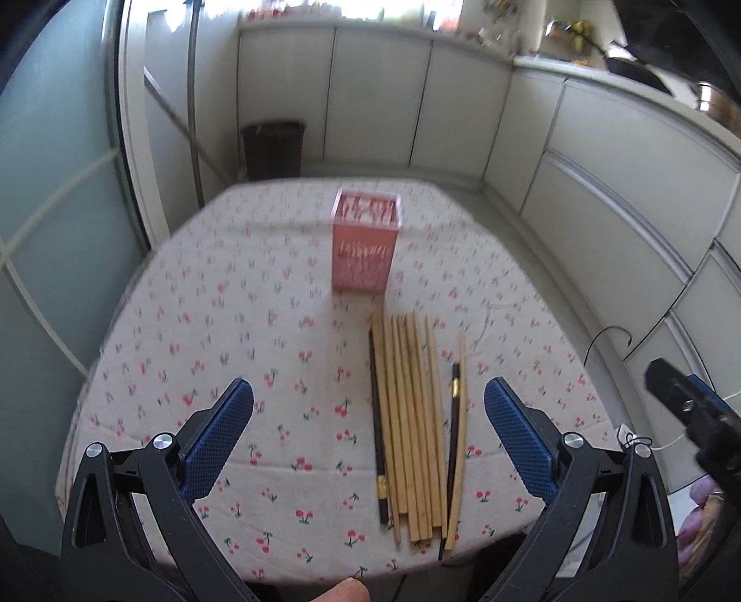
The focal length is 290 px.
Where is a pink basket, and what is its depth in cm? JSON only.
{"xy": [366, 251], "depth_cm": 31.6}
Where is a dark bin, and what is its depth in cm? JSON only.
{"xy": [273, 145], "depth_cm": 85.8}
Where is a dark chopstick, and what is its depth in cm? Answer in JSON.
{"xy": [382, 483], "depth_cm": 19.9}
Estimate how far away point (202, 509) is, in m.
0.158
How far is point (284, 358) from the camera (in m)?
0.278
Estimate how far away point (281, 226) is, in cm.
44.1
